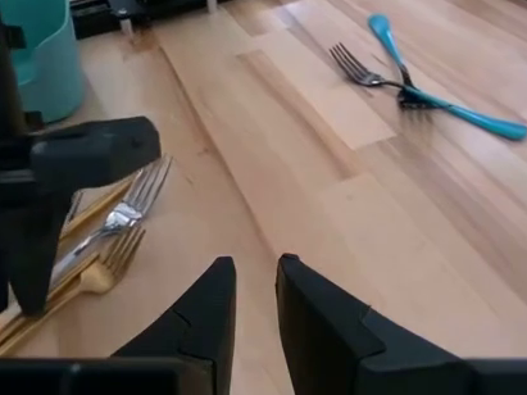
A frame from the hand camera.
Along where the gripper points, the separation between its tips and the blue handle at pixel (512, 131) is 21 centimeters.
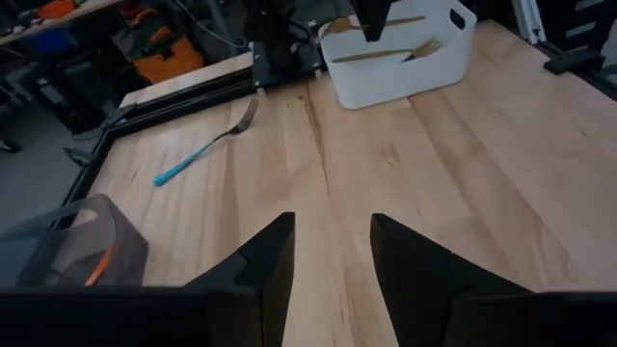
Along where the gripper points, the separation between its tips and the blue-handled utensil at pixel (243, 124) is 41 centimeters.
